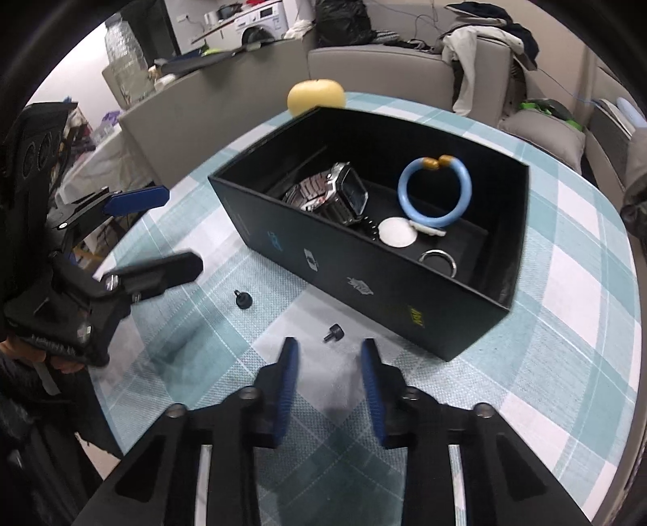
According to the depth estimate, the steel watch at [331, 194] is 15.2 centimetres from the camera.
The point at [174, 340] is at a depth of 15.9 centimetres.
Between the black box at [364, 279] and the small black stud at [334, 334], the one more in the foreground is the black box.
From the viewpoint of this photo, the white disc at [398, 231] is 17.8 centimetres away.
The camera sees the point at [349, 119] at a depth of 16.9 centimetres.
